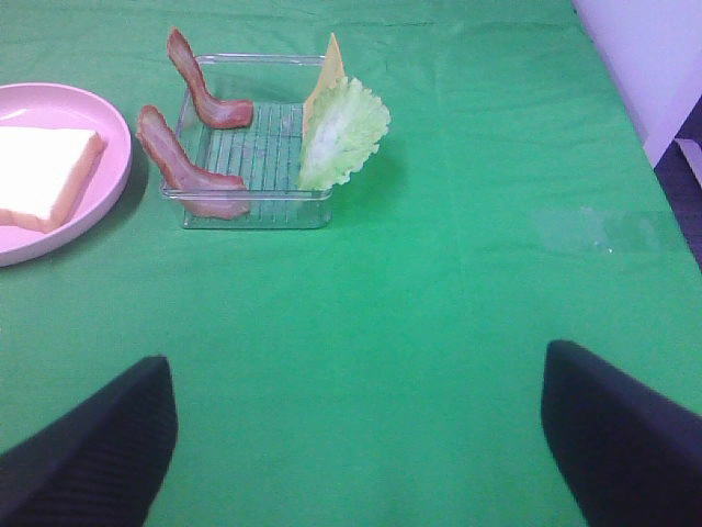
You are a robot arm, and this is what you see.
What is the remaining forward travel for the fingers to reach the bread slice at (x=45, y=164) (cm)? -> Around 34.1 cm
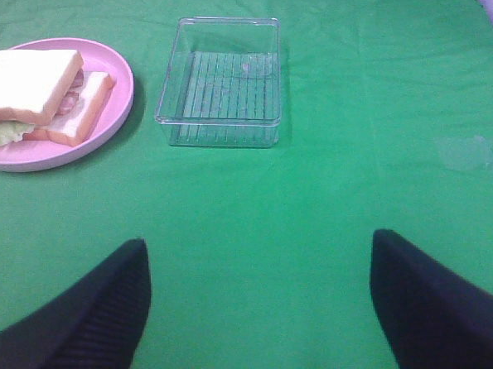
What is the remaining forward travel for the fingers to reach the plate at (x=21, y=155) (cm)? -> Around 31.4 cm
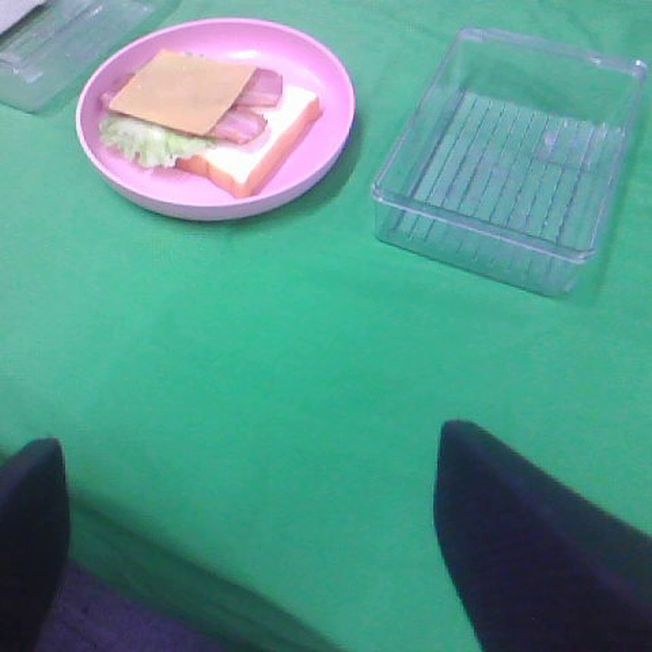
What is the remaining forward travel for the fingers to reach the plate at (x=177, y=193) (cm)? -> Around 37.7 cm
